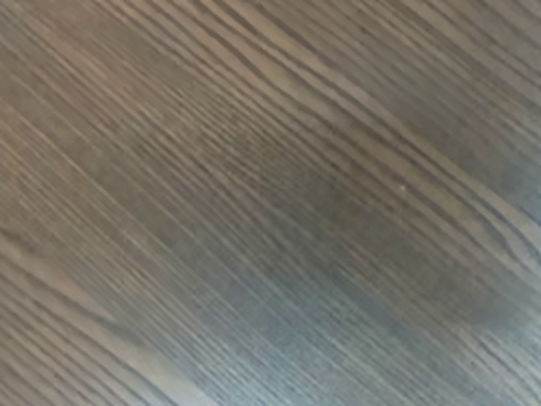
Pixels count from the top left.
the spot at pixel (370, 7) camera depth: 311 millimetres
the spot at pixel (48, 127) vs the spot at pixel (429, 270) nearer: The spot at pixel (429, 270)
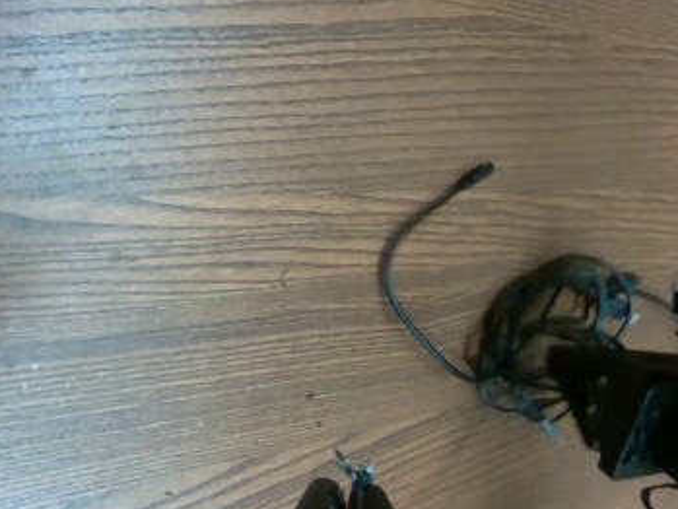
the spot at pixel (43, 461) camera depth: 326 millimetres
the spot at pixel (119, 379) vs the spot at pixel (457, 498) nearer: The spot at pixel (119, 379)
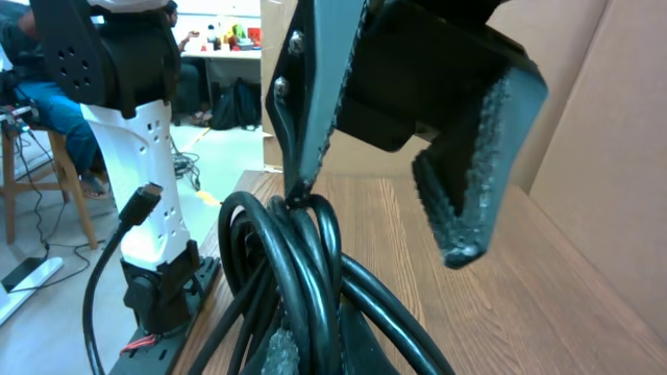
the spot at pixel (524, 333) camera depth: 537 millimetres
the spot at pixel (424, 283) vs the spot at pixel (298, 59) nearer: The spot at pixel (298, 59)
